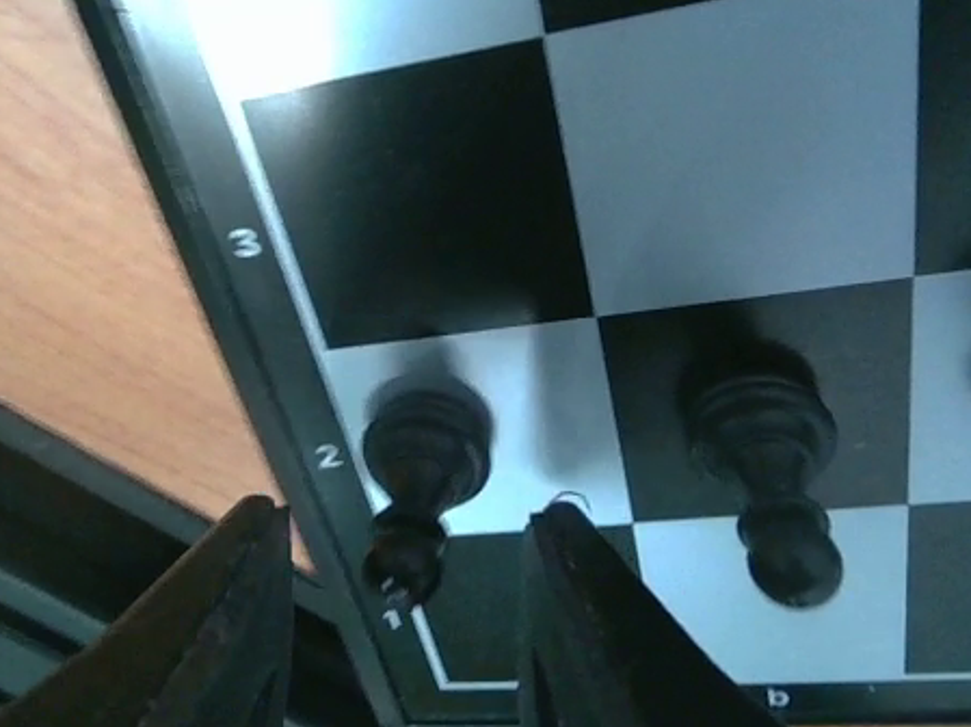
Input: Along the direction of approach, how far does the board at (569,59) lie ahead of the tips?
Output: 0.8 centimetres
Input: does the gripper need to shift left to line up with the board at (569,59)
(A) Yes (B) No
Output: B
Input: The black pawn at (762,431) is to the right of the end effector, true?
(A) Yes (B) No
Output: A
